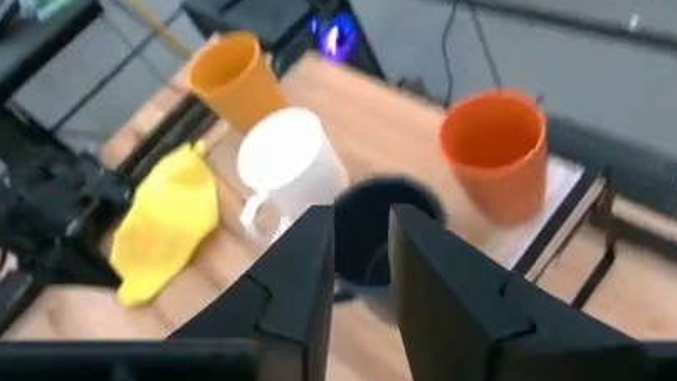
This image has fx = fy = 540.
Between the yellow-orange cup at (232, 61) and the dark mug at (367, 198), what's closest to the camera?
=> The dark mug.
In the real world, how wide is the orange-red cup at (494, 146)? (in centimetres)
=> 7.4 cm.
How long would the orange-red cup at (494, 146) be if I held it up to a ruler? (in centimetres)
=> 10.4 cm.
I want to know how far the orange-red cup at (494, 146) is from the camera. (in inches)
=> 17.6 in.
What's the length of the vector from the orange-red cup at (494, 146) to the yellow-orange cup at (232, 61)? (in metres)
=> 0.306 m.
